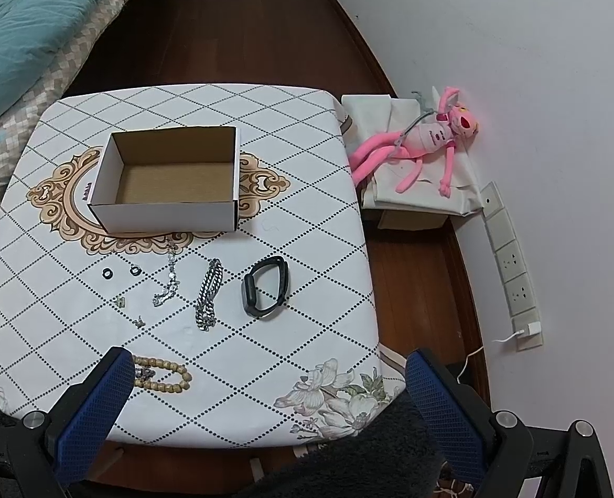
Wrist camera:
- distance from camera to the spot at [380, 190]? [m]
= 0.789
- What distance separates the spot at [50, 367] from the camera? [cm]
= 27.7
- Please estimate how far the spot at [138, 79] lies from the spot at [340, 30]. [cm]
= 113.7
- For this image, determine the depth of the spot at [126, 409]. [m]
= 0.284
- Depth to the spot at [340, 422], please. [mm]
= 328
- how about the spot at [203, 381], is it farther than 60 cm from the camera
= No
